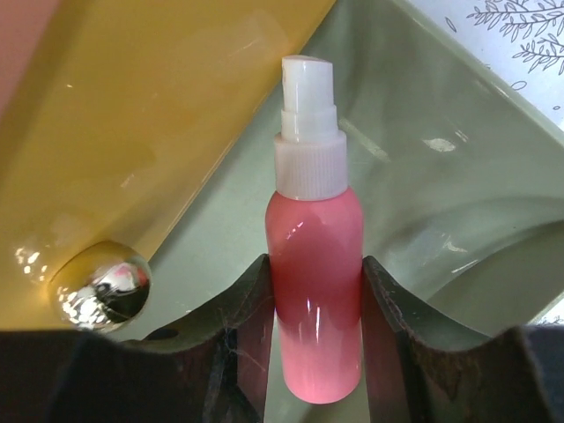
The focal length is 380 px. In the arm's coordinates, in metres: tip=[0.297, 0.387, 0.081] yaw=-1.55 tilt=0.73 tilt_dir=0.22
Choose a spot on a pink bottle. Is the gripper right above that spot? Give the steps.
Pink bottle: pixel (313, 221)
Where the gripper would land: (317, 262)
Offset right in the picture ≈ 0.005 m
Offset up in the picture ≈ 0.022 m
Picture right, in the arm's axes = (cos(yaw), sin(yaw)) = (cos(-1.55), sin(-1.55)) = (0.021, -1.000)
Picture up, in the arm's axes = (-sin(yaw), cos(yaw)) = (1.000, 0.021)
Move = offset right × picture right + offset up × picture up = 0.005 × (0.021, -1.000) + 0.022 × (1.000, 0.021) = (0.022, -0.005) m
Goal = tip + move = (0.297, 0.387) + (0.022, -0.005) = (0.319, 0.382) m
Length of the move = √(0.022² + (-0.005)²) = 0.023 m
Lined up (within 0.02 m)? 0.023 ≥ 0.02, so no
